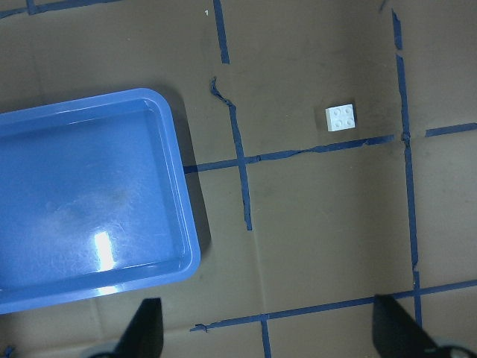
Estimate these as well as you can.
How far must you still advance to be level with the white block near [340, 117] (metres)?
approx. 0.318 metres
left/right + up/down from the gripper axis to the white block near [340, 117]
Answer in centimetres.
12.1 centimetres to the right, then 10.6 centimetres up
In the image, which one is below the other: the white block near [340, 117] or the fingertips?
the fingertips
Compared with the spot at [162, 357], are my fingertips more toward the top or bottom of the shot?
top
